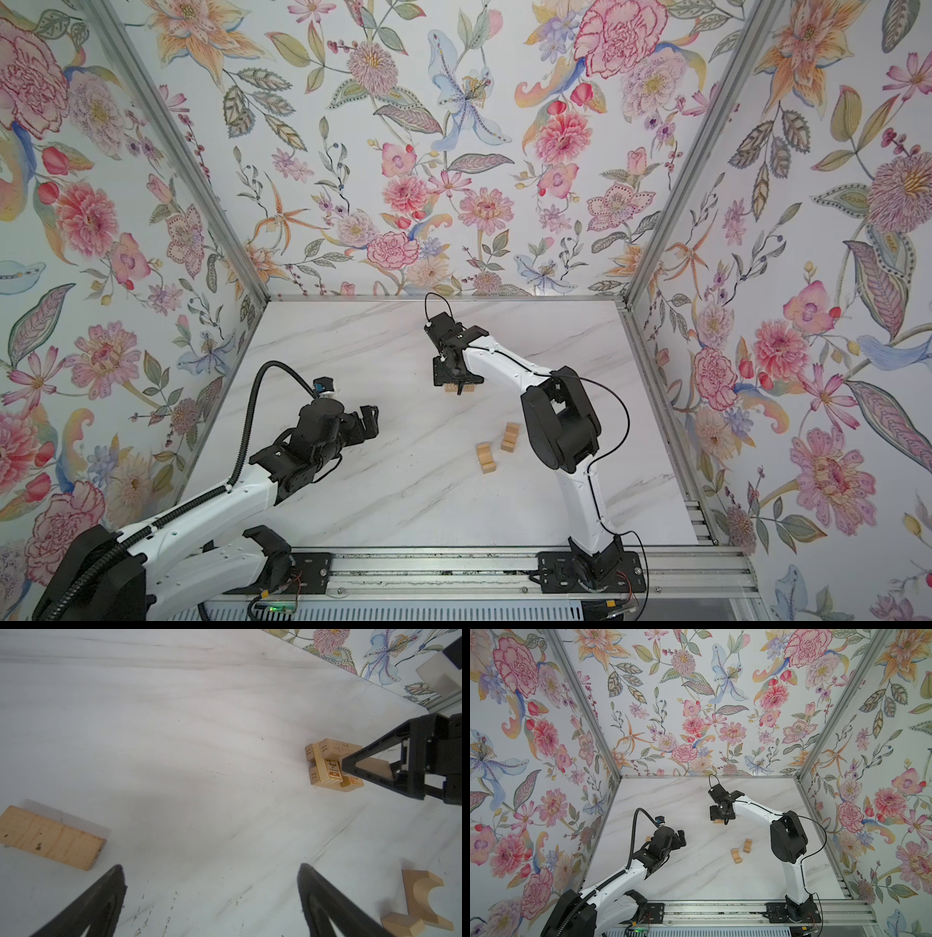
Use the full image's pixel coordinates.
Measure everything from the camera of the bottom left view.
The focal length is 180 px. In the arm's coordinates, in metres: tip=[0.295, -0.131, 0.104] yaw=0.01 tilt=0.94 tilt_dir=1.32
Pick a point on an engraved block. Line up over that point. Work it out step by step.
Engraved block: pixel (337, 749)
Spot straight below the gripper: (179, 869)
Error right in the picture ≈ 0.214 m
Error up in the picture ≈ 0.143 m
Picture right, in the arm's axes = (cos(yaw), sin(yaw)) = (cos(0.01), sin(0.01)) = (1.000, 0.010)
Picture up, in the arm's axes = (-sin(yaw), cos(yaw)) = (-0.010, 1.000)
Move = error right × picture right + error up × picture up = 0.214 × (1.000, 0.010) + 0.143 × (-0.010, 1.000) = (0.213, 0.145) m
New position = tip + move = (0.295, -0.131) + (0.213, 0.145) = (0.508, 0.014) m
Length of the move = √(0.213² + 0.145²) = 0.258 m
Lined up before moving (within 0.02 m)? 0.258 ≥ 0.02, so no
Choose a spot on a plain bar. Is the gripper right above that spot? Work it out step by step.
Plain bar: pixel (45, 837)
Spot straight below the gripper: (179, 869)
Error right in the picture ≈ -0.111 m
Error up in the picture ≈ 0.024 m
Picture right, in the arm's axes = (cos(yaw), sin(yaw)) = (cos(0.01), sin(0.01)) = (1.000, 0.010)
Picture up, in the arm's axes = (-sin(yaw), cos(yaw)) = (-0.010, 1.000)
Move = error right × picture right + error up × picture up = -0.111 × (1.000, 0.010) + 0.024 × (-0.010, 1.000) = (-0.111, 0.023) m
New position = tip + move = (0.295, -0.131) + (-0.111, 0.023) = (0.184, -0.108) m
Length of the move = √((-0.111)² + 0.023²) = 0.113 m
Lined up (within 0.02 m)? 0.113 ≥ 0.02, so no
